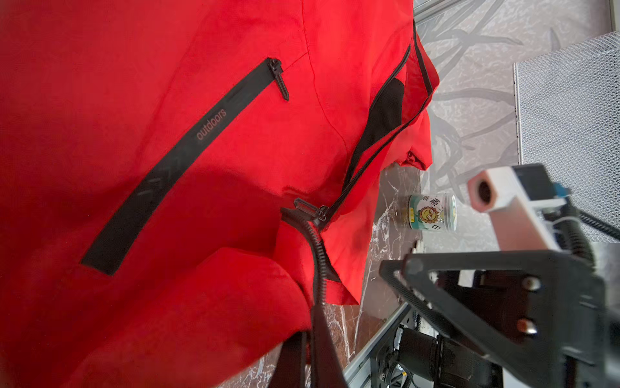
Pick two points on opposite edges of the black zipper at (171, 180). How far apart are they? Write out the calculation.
Physical size ≈ 17.0 cm
Edges: (87, 265), (282, 71)
Size in the image = √((282 - 87)² + (265 - 71)²) = 275 px
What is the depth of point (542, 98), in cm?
50.8
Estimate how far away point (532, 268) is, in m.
0.12
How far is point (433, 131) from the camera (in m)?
0.66
